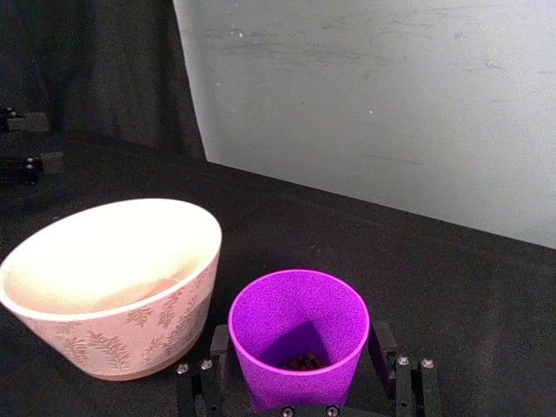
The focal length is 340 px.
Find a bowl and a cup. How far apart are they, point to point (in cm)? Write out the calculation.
Bowl: pixel (110, 284), depth ≈ 27.8 cm
Cup: pixel (292, 313), depth ≈ 16.2 cm
Difference across the image ≈ 14.4 cm
Depth difference = 27.8 - 16.2 = 11.6 cm
Total distance = √(difference across the image² + depth difference²) = √(14.4² + 11.6²) = 18.5 cm
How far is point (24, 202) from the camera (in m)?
0.465
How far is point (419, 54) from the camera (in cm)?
59.4
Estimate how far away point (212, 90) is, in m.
0.894
